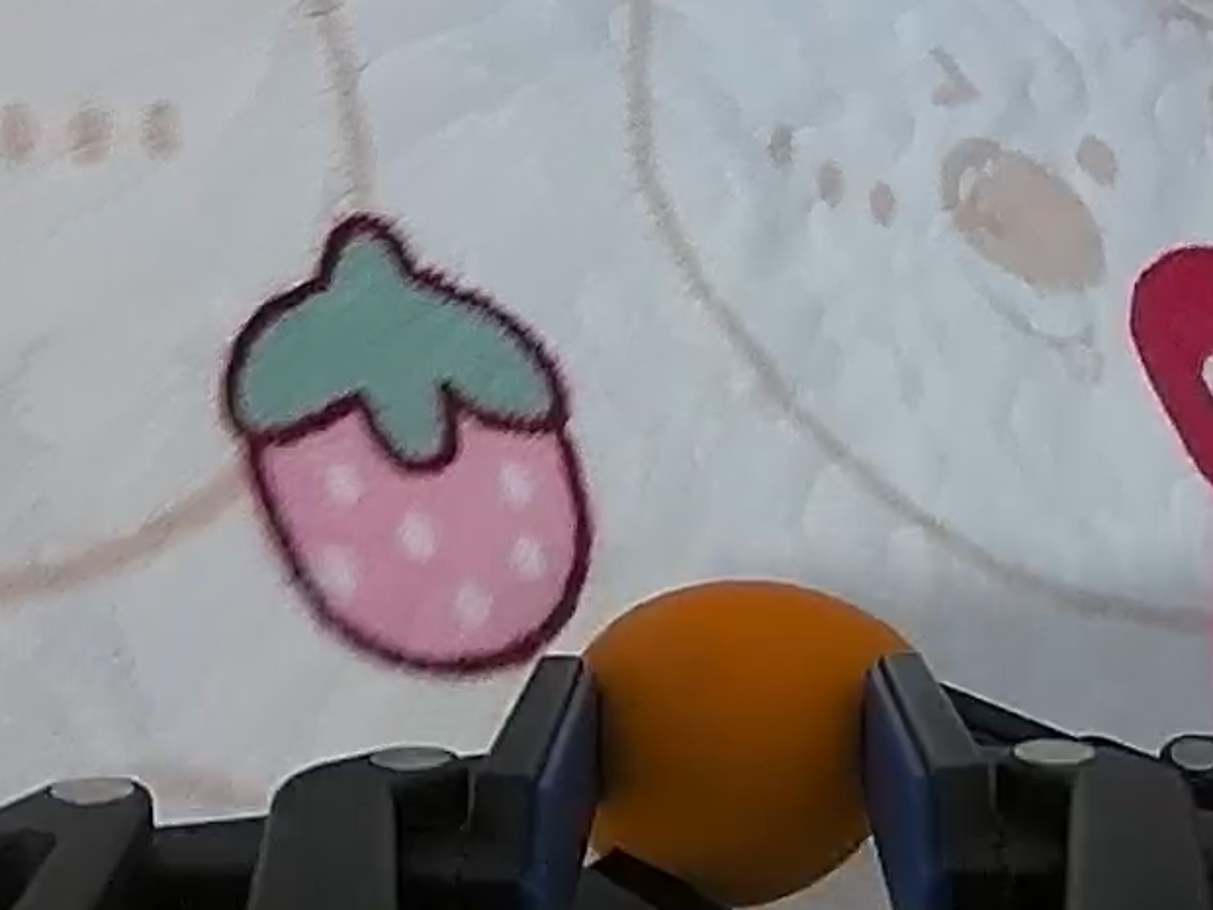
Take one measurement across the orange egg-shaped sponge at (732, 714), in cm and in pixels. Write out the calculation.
True span ≈ 3.5 cm
Endpoints: (692, 886), (764, 581)
Span in pixels = √((764 − 692)² + (886 − 581)²) = 313 px
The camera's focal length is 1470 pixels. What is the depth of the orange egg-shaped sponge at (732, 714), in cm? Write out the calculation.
Depth = focal length × true span ÷ span in pixels = 1470 × 3.5 ÷ 313 = 16.4 cm
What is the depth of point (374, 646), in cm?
23.5
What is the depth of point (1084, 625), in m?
0.305
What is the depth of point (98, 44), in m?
0.248
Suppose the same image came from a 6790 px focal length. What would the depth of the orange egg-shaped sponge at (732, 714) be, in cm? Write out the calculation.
Depth = focal length × true span ÷ span in pixels = 6790 × 3.5 ÷ 313 = 75.9 cm
